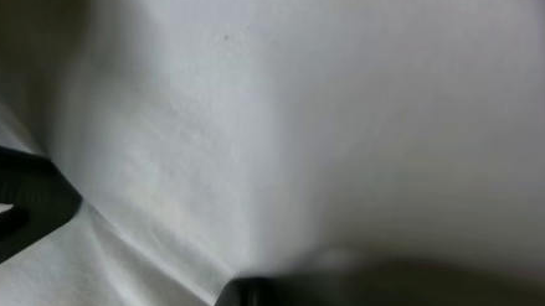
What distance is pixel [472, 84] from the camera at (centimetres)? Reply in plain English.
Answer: The distance from the camera to pixel [472, 84] is 8.3 cm.
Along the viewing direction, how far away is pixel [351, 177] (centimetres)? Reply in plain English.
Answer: Pixel [351, 177] sits 8.7 cm from the camera.
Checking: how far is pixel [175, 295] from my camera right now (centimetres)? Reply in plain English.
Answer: The distance from the camera to pixel [175, 295] is 9.7 cm.
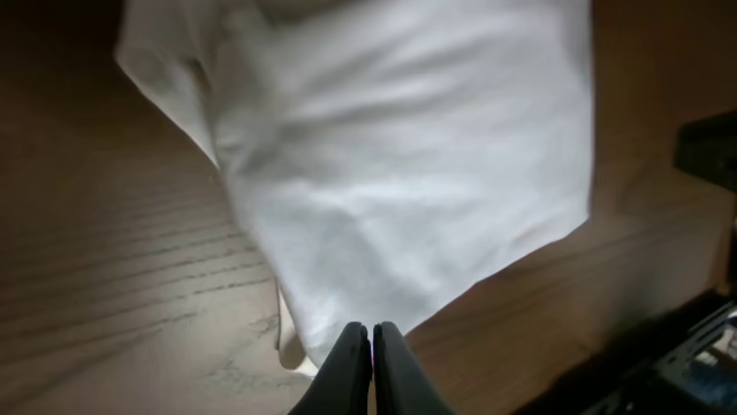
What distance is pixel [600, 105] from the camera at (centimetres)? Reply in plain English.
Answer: The distance from the camera to pixel [600, 105] is 27.2 cm.
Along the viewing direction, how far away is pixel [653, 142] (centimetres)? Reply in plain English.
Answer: Pixel [653, 142] sits 31.7 cm from the camera.
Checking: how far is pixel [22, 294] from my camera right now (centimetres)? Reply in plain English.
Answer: The distance from the camera to pixel [22, 294] is 14.6 cm.
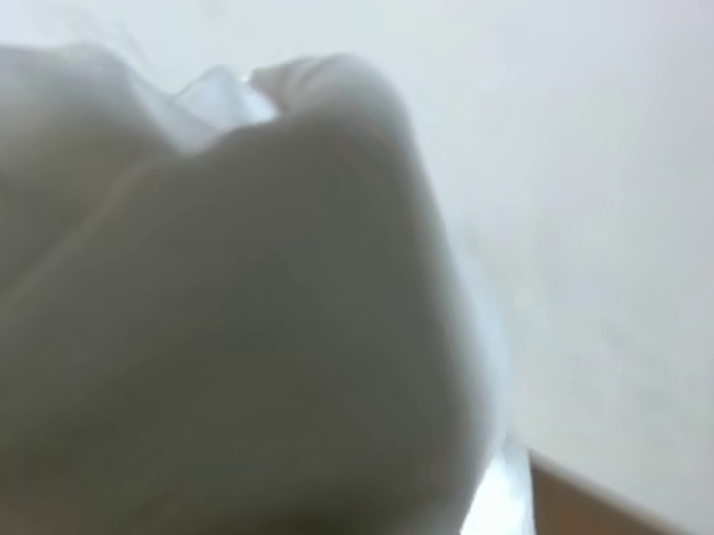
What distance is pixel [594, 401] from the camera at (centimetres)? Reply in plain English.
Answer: The distance from the camera to pixel [594, 401] is 47.2 cm.
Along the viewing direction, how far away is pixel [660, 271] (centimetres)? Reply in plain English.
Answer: Pixel [660, 271] sits 39.5 cm from the camera.
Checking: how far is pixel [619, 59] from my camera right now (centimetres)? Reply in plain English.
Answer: The distance from the camera to pixel [619, 59] is 32.2 cm.
